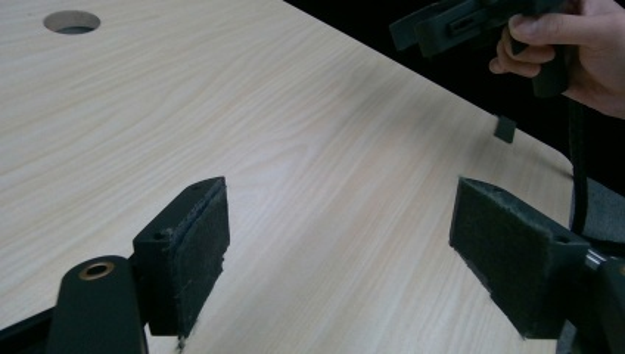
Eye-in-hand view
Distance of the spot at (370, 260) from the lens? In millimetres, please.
233 millimetres

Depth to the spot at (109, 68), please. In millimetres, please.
301 millimetres

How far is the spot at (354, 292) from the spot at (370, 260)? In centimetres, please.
3 centimetres

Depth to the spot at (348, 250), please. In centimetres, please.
23 centimetres

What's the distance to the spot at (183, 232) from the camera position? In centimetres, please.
7 centimetres

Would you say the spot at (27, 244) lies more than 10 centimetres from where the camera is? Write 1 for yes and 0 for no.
1

